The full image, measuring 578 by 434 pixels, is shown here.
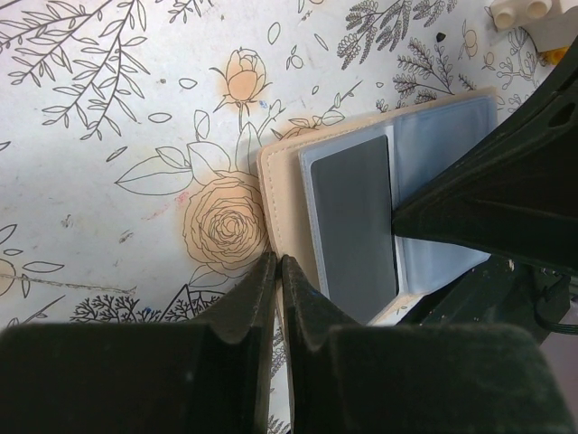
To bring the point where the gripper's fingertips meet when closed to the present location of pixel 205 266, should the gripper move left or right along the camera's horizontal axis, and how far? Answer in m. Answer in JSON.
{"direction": "left", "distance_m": 0.028}

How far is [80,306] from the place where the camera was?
4.70 inches

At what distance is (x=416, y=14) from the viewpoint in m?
0.166

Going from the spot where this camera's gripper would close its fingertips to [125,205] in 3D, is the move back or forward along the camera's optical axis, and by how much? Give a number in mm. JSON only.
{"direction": "back", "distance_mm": 29}

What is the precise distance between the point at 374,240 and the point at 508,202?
5.7 centimetres

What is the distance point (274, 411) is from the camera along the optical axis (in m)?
0.169

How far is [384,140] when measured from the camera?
0.519 ft

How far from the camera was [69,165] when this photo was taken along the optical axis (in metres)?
0.110

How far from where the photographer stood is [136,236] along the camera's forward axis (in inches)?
4.88

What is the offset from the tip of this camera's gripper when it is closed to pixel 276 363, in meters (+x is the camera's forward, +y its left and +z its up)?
(0.015, 0.001, -0.048)

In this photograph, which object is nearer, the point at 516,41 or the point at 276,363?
the point at 276,363

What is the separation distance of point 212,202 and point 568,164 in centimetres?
12.9

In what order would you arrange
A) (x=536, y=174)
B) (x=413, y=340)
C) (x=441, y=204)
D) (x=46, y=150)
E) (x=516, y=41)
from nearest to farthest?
(x=413, y=340) < (x=46, y=150) < (x=536, y=174) < (x=441, y=204) < (x=516, y=41)

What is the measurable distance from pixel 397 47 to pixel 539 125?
0.234 ft

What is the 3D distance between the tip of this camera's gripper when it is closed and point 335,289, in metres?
0.030

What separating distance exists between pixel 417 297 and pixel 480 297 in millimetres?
80

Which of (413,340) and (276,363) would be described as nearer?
(413,340)

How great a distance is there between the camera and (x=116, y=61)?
0.364 feet

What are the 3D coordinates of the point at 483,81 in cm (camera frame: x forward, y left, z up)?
(19.8, -11.4, 7.8)

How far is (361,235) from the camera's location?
0.527 ft

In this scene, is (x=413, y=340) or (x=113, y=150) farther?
(x=113, y=150)

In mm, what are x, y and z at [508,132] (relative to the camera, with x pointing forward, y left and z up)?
(140, -91, 35)

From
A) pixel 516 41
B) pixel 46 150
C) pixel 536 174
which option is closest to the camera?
pixel 46 150

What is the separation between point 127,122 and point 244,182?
0.046 meters

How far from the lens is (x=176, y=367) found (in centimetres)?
3.7

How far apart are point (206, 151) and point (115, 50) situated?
0.042 meters

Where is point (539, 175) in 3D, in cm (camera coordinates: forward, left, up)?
(13.1, -9.6, 1.7)
